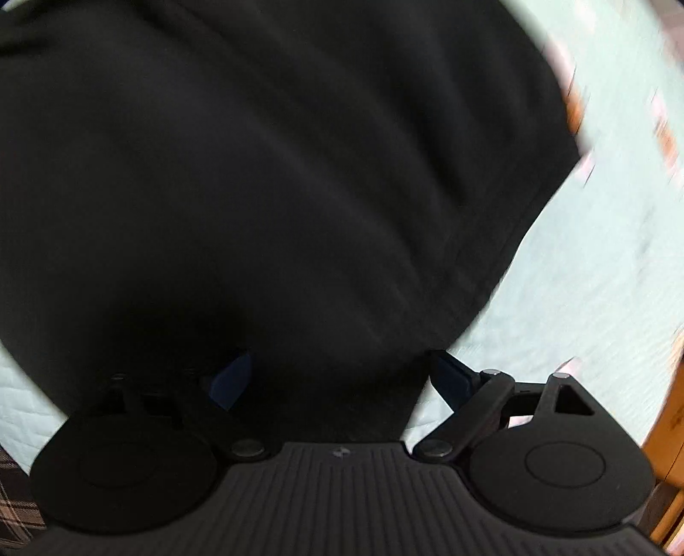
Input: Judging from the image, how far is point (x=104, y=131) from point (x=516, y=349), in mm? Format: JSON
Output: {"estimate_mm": 274}
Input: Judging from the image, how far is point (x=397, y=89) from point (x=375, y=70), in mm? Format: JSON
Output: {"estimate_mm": 15}
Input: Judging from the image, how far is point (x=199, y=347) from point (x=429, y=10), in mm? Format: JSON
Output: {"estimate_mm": 199}
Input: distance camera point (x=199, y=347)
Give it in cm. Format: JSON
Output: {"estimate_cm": 12}
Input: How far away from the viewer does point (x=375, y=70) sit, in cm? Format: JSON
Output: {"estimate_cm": 12}
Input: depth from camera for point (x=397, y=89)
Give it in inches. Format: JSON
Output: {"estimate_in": 5}
